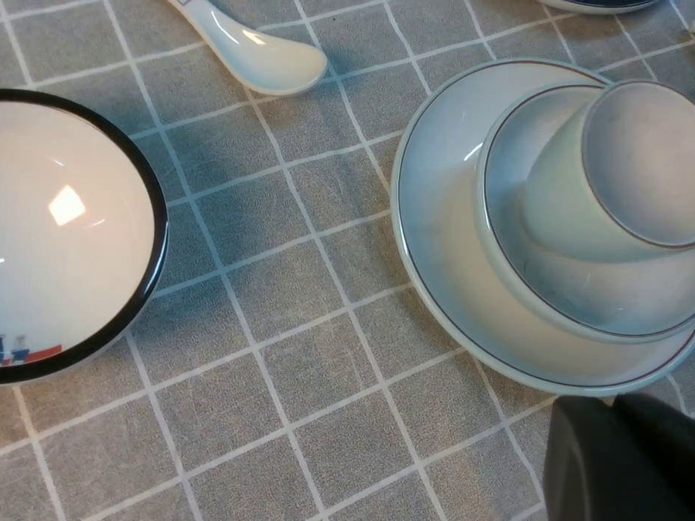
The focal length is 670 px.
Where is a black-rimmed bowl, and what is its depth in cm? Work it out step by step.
Pixel: (6, 230)
Opposite edges: (17, 89), (17, 382)
Size in the image = 382 − 89 = 293 px
True size ≈ 11.2 cm
Distance from the camera = focal length × true size / size in the image = 670 × 11.2 / 293 = 25.6 cm
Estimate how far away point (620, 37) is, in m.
0.416
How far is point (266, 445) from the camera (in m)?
0.293
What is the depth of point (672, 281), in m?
0.323
